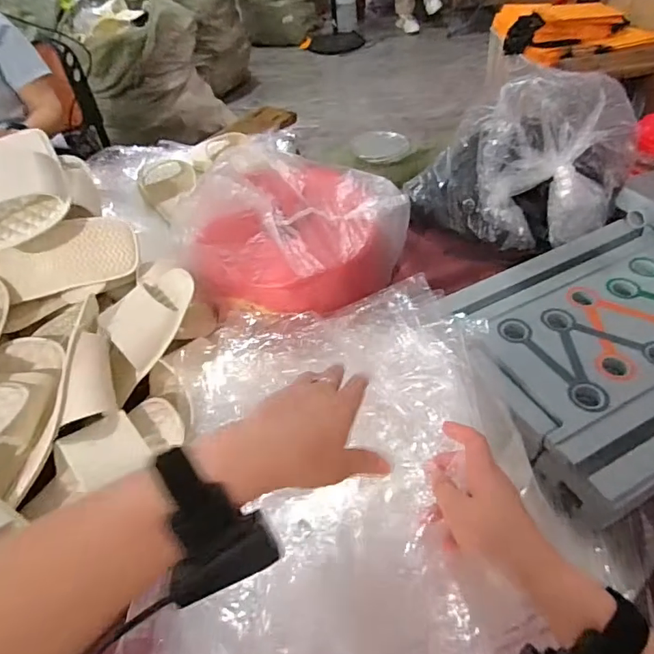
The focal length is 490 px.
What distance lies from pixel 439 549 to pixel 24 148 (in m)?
0.764

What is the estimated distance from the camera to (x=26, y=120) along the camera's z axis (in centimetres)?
129.4

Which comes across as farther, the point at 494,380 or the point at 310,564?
the point at 494,380

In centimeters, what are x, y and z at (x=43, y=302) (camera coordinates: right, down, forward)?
(-38.3, -3.4, 66.3)

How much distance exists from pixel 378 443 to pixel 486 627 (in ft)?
0.606

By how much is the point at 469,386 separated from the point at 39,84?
4.813ft

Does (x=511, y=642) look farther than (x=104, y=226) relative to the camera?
No

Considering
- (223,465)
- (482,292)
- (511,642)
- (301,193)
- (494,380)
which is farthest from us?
(301,193)

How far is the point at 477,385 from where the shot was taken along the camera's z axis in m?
0.527

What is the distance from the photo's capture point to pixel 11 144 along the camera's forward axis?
0.710m

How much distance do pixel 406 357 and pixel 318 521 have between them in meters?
0.193

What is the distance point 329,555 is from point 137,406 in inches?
11.94

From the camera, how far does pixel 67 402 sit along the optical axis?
1.795 feet

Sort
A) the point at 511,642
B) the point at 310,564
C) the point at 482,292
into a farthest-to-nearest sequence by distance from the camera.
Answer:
1. the point at 482,292
2. the point at 310,564
3. the point at 511,642

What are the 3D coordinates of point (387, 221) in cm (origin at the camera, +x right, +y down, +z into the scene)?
(8.4, -14.8, 67.5)

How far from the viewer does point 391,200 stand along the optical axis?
0.684 metres

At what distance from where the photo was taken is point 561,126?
0.663m

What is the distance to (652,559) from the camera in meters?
0.460

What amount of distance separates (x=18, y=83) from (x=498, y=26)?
2198 millimetres

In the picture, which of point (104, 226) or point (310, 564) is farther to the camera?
point (104, 226)

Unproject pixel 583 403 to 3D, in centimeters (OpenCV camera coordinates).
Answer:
(26.8, 7.9, 51.4)

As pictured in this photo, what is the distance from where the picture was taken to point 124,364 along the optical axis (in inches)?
24.39

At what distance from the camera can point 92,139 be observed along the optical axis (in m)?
1.522
